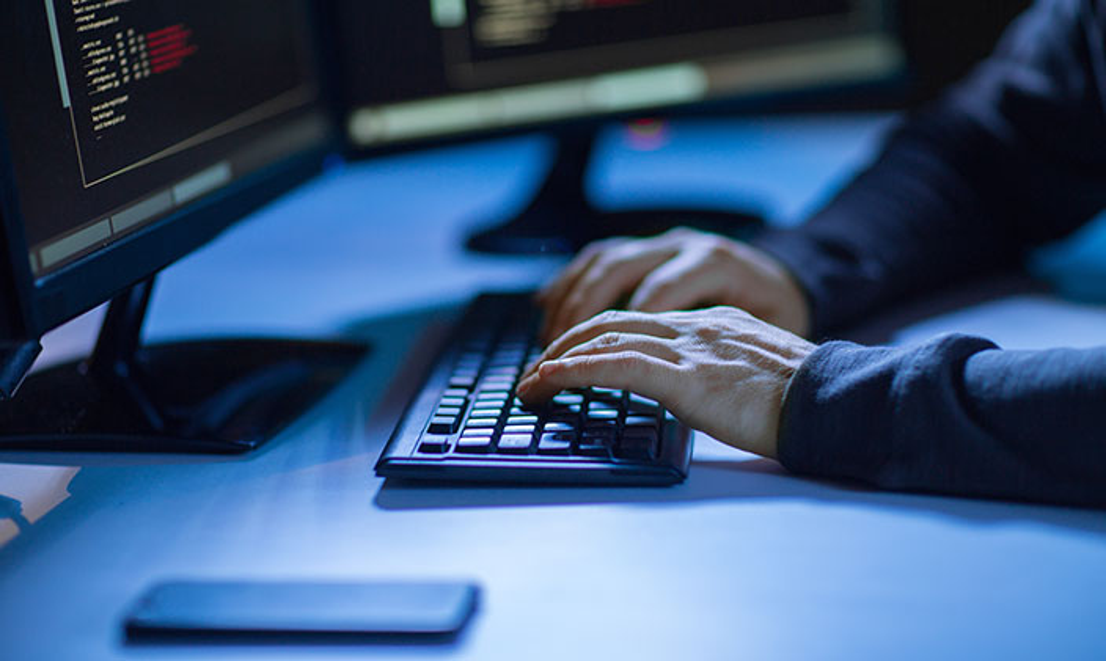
how big is the smartphone lengthwise

about 14 cm

How far from the camera would you say the monitor stand at (582, 217) is?

about 128 cm

i need the depth for the smartphone

about 69 cm

Camera-to-black keyboard range?

about 82 cm

Roughly how long would you say the monitor stand at (582, 217) is?

about 22 cm

